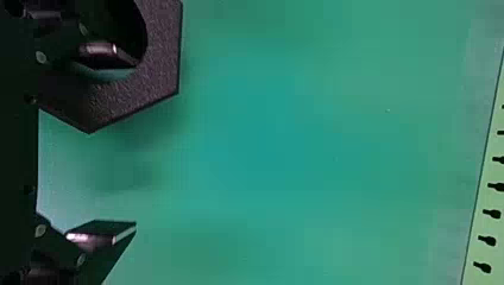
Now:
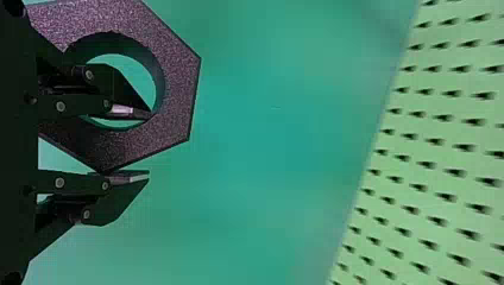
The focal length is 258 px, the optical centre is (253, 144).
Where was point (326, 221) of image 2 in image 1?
[437, 257]
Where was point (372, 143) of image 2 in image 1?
[484, 150]
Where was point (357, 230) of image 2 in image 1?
[486, 268]
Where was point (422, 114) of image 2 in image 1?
out of view
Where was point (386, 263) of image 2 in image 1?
out of view
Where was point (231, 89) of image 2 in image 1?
[308, 98]
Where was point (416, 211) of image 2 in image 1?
out of view
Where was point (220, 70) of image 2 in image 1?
[293, 77]
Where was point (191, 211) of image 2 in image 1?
[269, 257]
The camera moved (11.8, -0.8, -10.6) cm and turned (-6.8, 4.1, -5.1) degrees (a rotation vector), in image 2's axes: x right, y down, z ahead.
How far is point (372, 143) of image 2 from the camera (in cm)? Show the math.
Match in image 1: (484, 150)
Lens distortion: small
With the camera's turn undone = (484, 150) rotated by (6.8, -4.1, 5.1) degrees = (453, 138)
Parallax in x = 453 − 372 = 81 px
Pixels from centre = 453 − 253 = 200 px
Depth = (focal length × move right − pixels from centre × move ahead) ÷ parallax = (258 × 11.8 − 200 × (-10.6)) ÷ 81 = (3044.4 − (-2120)) ÷ 81 = 5164.4 ÷ 81 = 63.8 cm
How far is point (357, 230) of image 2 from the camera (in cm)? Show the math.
Match in image 1: (486, 268)
Lens distortion: small
With the camera's turn undone = (486, 268) rotated by (6.8, -4.1, 5.1) degrees = (435, 244)
Parallax in x = 435 − 357 = 78 px
Pixels from centre = 435 − 253 = 182 px
Depth = (focal length × move right − pixels from centre × move ahead) ÷ parallax = (258 × 11.8 − 182 × (-10.6)) ÷ 78 = (3044.4 − (-1929.2)) ÷ 78 = 4973.6 ÷ 78 = 63.8 cm
